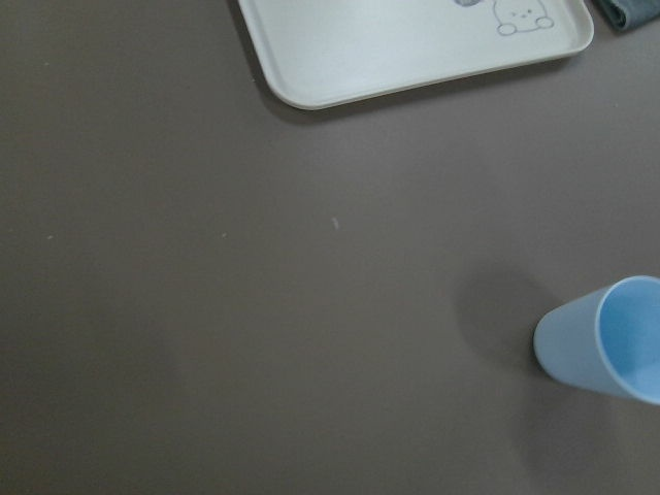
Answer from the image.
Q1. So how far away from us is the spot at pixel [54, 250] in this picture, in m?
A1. 0.316 metres, roughly.

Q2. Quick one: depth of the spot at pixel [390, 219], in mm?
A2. Its depth is about 363 millimetres.

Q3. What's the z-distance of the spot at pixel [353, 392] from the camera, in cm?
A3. About 32.6 centimetres.

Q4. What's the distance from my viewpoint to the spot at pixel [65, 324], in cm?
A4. Roughly 30.6 centimetres from the viewpoint.

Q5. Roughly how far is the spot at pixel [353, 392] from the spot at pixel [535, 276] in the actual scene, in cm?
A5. I get 16.9 centimetres.

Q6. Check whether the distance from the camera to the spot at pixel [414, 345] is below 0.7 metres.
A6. Yes.

